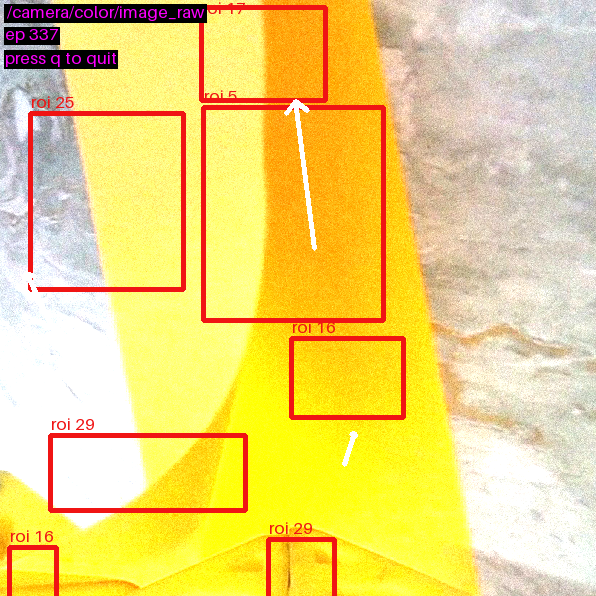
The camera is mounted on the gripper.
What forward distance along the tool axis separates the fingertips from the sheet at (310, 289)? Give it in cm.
Approximately 4.5 centimeters.
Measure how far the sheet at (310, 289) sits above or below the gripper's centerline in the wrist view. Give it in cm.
Up 3.2 centimeters.
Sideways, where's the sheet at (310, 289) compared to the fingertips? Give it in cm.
Right 0.5 centimeters.
